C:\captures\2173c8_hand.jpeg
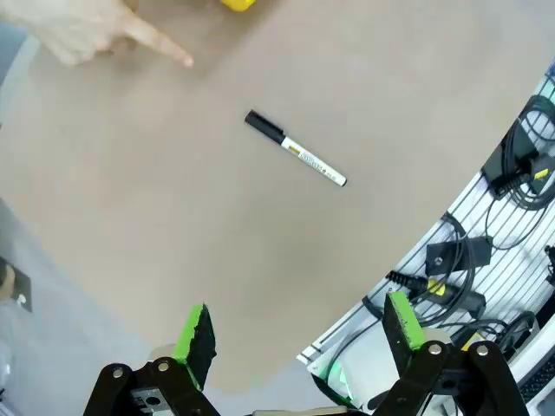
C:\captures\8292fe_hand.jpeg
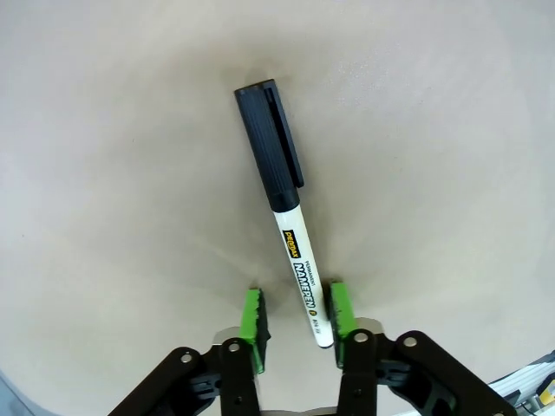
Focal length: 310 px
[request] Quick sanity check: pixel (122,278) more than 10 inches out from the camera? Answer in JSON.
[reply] {"estimate": false}
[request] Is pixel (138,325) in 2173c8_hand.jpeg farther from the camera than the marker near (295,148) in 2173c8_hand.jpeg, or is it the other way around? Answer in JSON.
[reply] {"estimate": "pixel (138,325) in 2173c8_hand.jpeg"}
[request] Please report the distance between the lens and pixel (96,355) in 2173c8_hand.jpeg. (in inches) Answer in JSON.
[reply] {"estimate_in": 59.8}
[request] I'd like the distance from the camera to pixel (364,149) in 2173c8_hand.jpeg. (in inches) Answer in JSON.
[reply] {"estimate_in": 14.2}
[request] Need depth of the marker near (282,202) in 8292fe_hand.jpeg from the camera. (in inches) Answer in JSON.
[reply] {"estimate_in": 5.1}
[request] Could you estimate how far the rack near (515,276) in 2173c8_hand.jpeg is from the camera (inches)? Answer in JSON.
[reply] {"estimate_in": 22.5}
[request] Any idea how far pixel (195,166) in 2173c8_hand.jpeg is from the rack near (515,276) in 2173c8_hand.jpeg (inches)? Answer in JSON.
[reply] {"estimate_in": 27.5}
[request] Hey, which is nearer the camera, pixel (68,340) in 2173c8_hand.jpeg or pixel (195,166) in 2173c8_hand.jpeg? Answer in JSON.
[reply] {"estimate": "pixel (195,166) in 2173c8_hand.jpeg"}
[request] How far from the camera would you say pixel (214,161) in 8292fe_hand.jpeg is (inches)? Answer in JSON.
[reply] {"estimate_in": 5.2}
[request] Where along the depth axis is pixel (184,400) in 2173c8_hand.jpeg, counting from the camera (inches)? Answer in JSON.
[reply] {"estimate_in": 3.1}
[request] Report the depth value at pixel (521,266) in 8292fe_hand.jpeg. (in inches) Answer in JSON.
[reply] {"estimate_in": 6.4}
